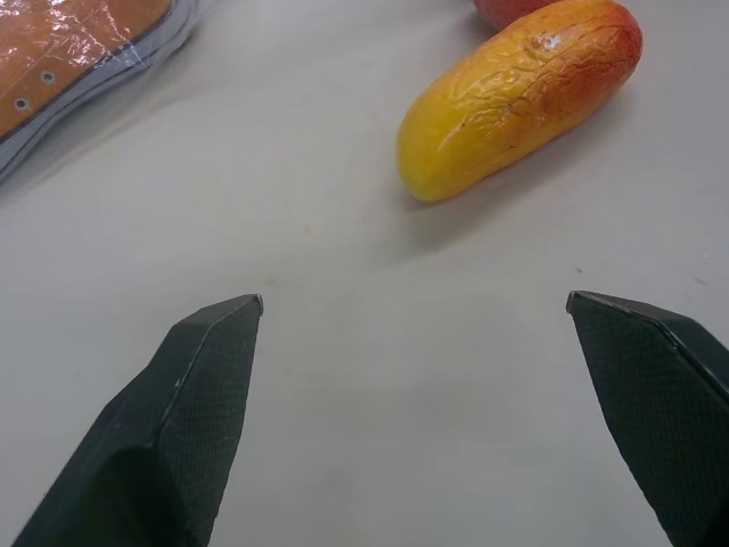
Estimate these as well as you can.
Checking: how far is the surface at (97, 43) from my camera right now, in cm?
27.7 cm
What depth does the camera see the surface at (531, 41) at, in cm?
16.4 cm
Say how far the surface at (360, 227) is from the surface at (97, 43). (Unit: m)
0.224 m
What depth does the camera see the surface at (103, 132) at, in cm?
29.7 cm
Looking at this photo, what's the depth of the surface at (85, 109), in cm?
31.8 cm
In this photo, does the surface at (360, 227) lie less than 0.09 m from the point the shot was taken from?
no
